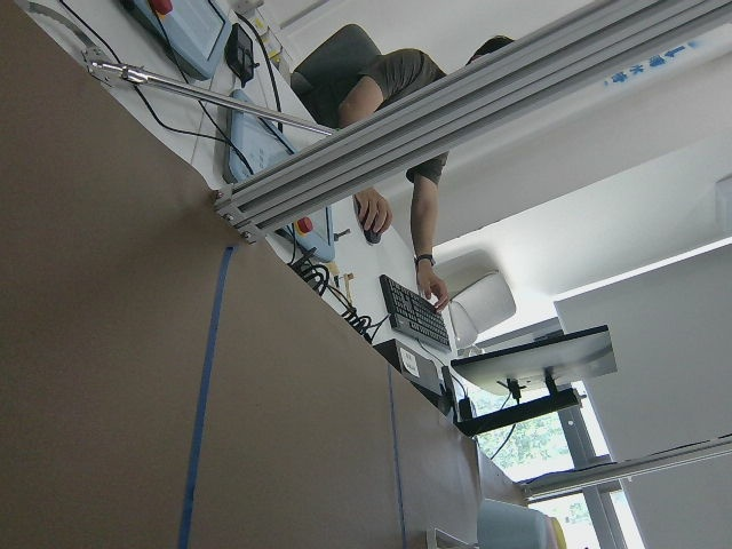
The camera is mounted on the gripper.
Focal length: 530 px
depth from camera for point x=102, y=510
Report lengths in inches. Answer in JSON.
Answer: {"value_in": 13.4}
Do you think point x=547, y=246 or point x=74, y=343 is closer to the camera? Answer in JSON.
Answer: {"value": "point x=74, y=343"}
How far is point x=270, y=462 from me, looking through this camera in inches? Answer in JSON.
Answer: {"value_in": 20.2}
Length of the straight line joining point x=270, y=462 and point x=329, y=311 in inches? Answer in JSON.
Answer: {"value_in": 11.0}
